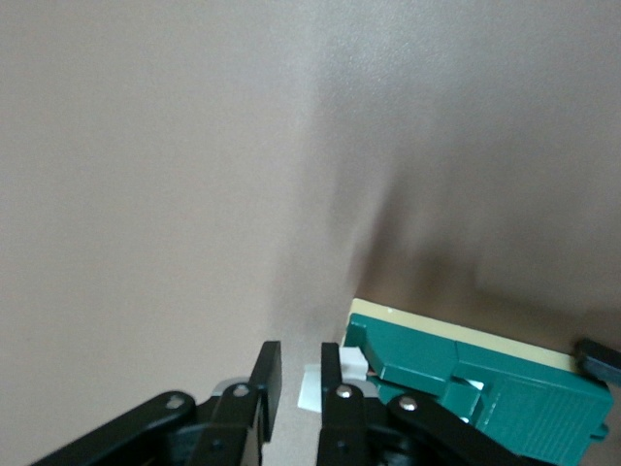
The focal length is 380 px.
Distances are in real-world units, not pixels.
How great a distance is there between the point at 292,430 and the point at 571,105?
8.95 inches

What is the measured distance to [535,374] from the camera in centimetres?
16.2

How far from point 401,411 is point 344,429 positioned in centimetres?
2.2

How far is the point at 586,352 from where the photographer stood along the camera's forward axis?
0.164 m

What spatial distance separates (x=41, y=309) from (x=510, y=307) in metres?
0.288

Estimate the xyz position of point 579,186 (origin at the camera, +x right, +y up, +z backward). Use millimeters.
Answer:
(116, 21, -161)

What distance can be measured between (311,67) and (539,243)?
0.132m

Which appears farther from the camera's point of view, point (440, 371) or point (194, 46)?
point (194, 46)

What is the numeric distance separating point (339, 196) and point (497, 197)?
7.3 cm

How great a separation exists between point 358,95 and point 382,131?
20 mm

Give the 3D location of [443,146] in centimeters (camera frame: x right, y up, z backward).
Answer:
(5.9, 4.0, -16.8)

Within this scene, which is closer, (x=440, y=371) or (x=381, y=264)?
(x=440, y=371)

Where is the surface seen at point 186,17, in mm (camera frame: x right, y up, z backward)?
(-60, 102, -176)

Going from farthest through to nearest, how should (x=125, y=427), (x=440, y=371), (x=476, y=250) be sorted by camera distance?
(x=476, y=250)
(x=440, y=371)
(x=125, y=427)

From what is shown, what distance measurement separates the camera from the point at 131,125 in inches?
7.79

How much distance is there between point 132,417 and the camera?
10.4 cm

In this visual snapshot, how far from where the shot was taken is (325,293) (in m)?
0.202

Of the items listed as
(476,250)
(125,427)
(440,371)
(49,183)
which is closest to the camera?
(125,427)

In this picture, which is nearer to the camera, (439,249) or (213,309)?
(439,249)

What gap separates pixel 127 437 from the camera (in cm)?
9.6

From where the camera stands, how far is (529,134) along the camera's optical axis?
0.524 ft

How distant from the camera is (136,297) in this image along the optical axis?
0.230 meters

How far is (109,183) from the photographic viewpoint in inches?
8.29
